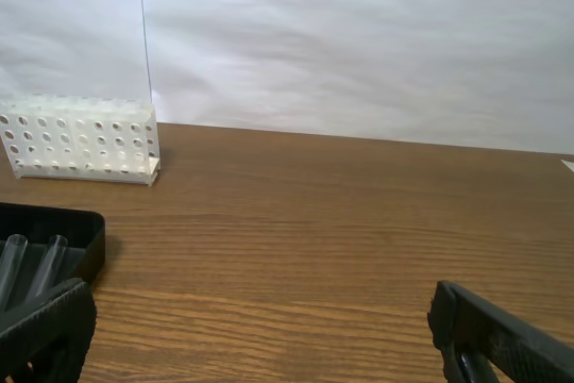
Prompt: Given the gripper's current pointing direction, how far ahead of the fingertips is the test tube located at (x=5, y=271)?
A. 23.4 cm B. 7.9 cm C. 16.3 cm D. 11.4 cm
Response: C

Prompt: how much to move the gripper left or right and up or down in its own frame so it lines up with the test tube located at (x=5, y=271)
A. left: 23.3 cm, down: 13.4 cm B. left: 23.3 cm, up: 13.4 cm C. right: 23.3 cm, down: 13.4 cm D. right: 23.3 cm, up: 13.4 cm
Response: A

